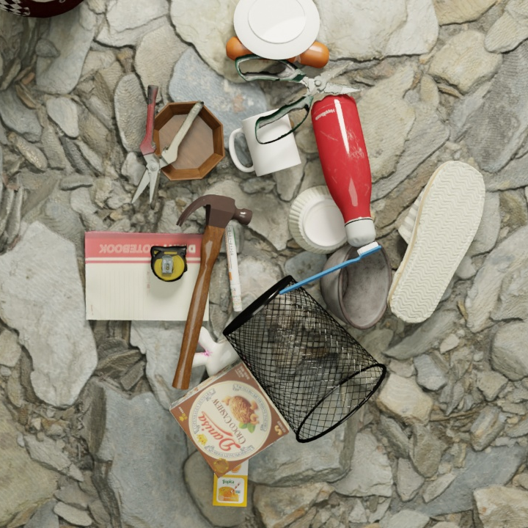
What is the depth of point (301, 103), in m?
1.01
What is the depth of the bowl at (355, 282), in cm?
108.9
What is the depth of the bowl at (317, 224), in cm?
109.4
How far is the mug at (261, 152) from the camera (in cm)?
107.9
